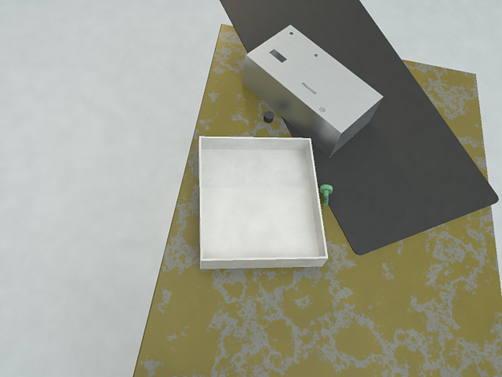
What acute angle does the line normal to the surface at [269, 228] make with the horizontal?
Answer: 90°
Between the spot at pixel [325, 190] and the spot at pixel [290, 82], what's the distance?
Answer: 7.3 inches
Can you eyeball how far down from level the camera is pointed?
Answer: 61°
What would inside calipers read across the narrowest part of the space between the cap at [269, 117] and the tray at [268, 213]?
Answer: 2.2 inches
